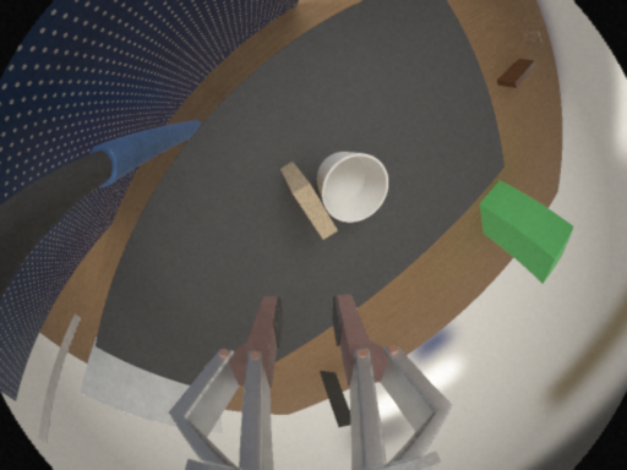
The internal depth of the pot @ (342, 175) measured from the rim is 6.9 cm.
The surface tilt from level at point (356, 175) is 0 deg.
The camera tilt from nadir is 36 deg.
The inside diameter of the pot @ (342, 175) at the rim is 12.8 cm.
